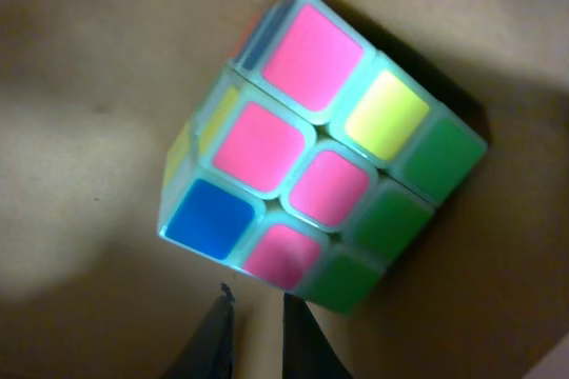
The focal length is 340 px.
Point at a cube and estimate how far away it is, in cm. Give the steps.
Pixel: (334, 179)
Edge pixels: (308, 221), (351, 152)
Apparent size = √((351 - 308)² + (221 - 152)²) = 81 px
Actual size ≈ 1.8 cm
Depth = focal length · actual size / apparent size = 340 · 1.8 / 81 = 7.6 cm
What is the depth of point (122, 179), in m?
0.12
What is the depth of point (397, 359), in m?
0.08
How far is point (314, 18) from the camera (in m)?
0.06
